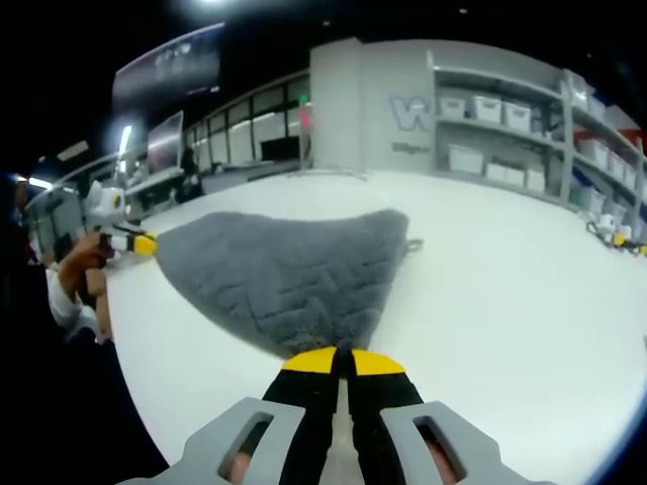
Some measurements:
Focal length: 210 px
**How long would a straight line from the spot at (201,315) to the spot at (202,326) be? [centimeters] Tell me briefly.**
Best guess: 1.6 centimetres.

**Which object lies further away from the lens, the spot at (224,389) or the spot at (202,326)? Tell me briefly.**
The spot at (202,326), it's more distant.

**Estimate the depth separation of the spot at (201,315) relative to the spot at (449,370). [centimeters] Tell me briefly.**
The gap is 5.1 centimetres.

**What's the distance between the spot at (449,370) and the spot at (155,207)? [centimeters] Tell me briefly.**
Somewhere around 90.5 centimetres.

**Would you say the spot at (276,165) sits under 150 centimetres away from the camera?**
no

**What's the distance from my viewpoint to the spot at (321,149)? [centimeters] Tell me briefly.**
Estimated at 269.7 centimetres.

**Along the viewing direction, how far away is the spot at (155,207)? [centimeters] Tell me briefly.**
Depth: 57.1 centimetres.

